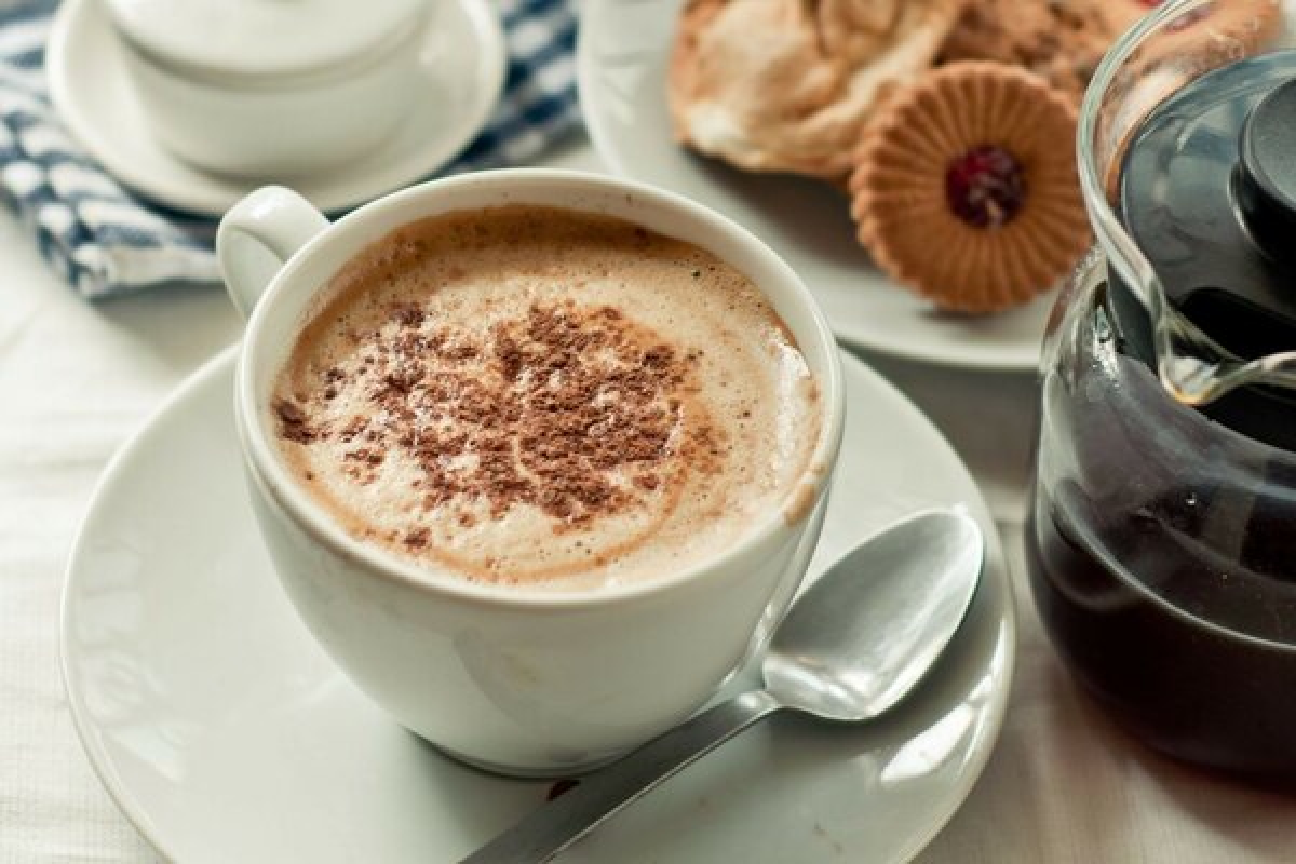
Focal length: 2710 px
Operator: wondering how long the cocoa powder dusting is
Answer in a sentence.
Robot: The overall length of the cocoa powder dusting works out to 6.9 centimeters.
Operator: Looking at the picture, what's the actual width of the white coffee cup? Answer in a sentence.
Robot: The white coffee cup is roughly 9.1 centimeters across.
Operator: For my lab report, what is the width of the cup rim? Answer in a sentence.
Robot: The cup rim measures 9.0 centimeters across.
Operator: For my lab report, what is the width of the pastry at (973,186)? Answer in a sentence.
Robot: Side to side, the width of the pastry at (973,186) is about 5.0 centimeters.
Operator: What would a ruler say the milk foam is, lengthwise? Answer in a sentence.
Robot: Measured end to end, the milk foam is approximately 8.5 centimeters.
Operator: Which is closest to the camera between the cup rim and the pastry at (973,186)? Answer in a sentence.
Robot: Of the cup rim and the pastry at (973,186), the lower depth value goes to the cup rim.
